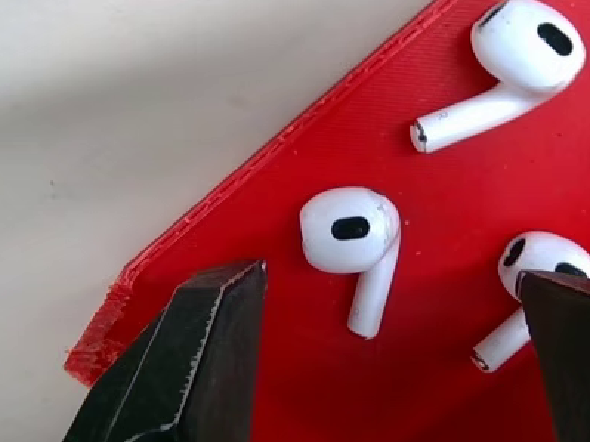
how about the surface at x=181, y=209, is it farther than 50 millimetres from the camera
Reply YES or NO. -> YES
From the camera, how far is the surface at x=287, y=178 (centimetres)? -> About 10.6 centimetres.
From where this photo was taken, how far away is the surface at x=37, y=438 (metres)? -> The surface at x=37, y=438 sits about 0.124 metres away.
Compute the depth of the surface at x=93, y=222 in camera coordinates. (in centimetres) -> The surface at x=93, y=222 sits about 11.0 centimetres away.
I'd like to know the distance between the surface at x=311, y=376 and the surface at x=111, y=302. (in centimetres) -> Roughly 4.2 centimetres.
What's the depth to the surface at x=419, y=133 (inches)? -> It's 3.9 inches away.
